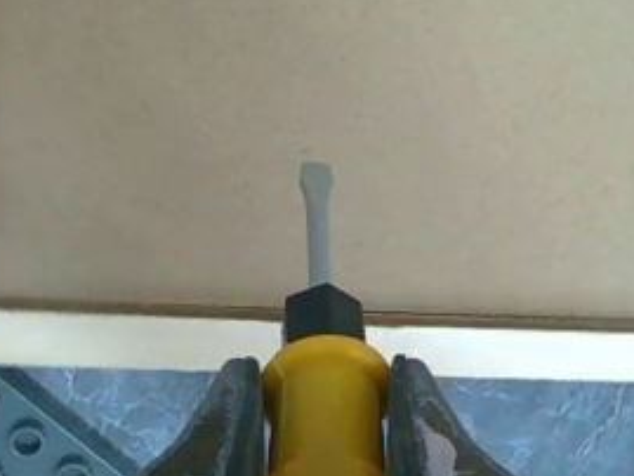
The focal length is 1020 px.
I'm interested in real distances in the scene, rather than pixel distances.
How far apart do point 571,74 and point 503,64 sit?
0.019m

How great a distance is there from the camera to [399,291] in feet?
0.910

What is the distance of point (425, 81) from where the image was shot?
0.263 meters

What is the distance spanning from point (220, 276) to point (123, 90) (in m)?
0.054

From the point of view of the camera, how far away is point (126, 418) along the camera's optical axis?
11.29 inches

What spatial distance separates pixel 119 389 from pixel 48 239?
50 millimetres

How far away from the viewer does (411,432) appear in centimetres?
10.9

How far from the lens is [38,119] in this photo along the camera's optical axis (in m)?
0.252

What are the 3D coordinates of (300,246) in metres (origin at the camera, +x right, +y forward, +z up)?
(-0.004, 0.270, -0.002)

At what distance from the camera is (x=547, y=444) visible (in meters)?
0.309

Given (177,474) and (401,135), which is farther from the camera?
(401,135)

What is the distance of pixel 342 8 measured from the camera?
25.5cm

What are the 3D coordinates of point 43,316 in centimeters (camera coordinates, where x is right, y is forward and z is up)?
(-6.9, 26.0, -2.0)

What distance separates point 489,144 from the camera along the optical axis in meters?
0.270

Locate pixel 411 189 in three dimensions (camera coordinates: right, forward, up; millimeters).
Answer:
(25, 270, 13)

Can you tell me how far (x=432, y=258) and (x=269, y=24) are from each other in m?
0.076

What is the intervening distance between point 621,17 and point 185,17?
113mm

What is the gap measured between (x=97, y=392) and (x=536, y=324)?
124 millimetres

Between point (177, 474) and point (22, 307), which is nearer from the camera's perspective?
point (177, 474)

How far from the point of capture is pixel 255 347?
0.269 m
